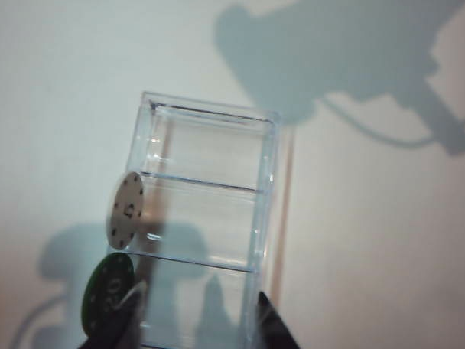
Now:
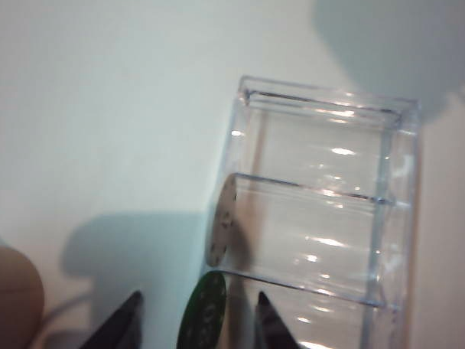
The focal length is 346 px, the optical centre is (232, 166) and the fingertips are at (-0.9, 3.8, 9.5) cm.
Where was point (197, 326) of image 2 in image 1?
[101, 295]
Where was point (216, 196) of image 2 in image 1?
[116, 189]
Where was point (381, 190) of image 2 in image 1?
[260, 183]
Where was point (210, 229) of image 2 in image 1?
[110, 217]
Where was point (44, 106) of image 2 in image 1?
out of view
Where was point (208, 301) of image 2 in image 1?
[112, 275]
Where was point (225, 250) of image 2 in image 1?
[132, 236]
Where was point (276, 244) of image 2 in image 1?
[177, 229]
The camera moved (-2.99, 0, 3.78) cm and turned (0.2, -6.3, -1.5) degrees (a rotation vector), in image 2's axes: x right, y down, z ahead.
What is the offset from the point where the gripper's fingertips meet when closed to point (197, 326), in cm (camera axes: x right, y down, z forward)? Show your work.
Match in image 1: (101, 295)
Lens distortion: small
With the camera's turn undone = (101, 295) rotated by (-0.2, 6.3, 1.5) degrees = (140, 289)
Parallax in x = 140 - 197 = -57 px
Pixels from centre = 140 - 232 = -92 px
Depth = (focal length * move right - pixels from centre * move ahead) / parallax = (346 * (-2.99) - (-92) * 3.78) / (-57) = (-1034.54 - (-347.76)) / (-57) = -686.78 / (-57) = 12.0 cm
Right of the camera = (x - centre x) * depth / focal length = (197 - 232) * 12.0 / 346 = -1.2 cm
Down from the camera = (y - centre y) * depth / focal length = (326 - 166) * 12.0 / 346 = 5.5 cm
Offset = (right, down, depth) - fingertips = (-1.2, 5.5, 12.0) - (-0.9, 3.8, 9.5) = (-0.3, 1.7, 2.5) cm
Would the fingertips close on that exact spot? no
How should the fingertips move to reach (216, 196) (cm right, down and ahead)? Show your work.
Match in image 1: (116, 189)
Lens distortion: small
With the camera's turn undone = (116, 189) rotated by (-0.2, 6.3, 1.5) degrees = (156, 187)
Parallax in x = 156 - 216 = -60 px
Pixels from centre = 156 - 232 = -76 px
Depth = (focal length * move right - pixels from centre * move ahead) / parallax = (346 * (-2.99) - (-76) * 3.78) / (-60) = (-1034.54 - (-287.28)) / (-60) = -747.26 / (-60) = 12.5 cm
Right of the camera = (x - centre x) * depth / focal length = (216 - 232) * 12.5 / 346 = -0.6 cm
Down from the camera = (y - centre y) * depth / focal length = (196 - 166) * 12.5 / 346 = 1.1 cm
Offset = (right, down, depth) - fingertips = (-0.6, 1.1, 12.5) - (-0.9, 3.8, 9.5) = (0.3, -2.7, 3.0) cm
Would the fingertips close on that exact spot? no
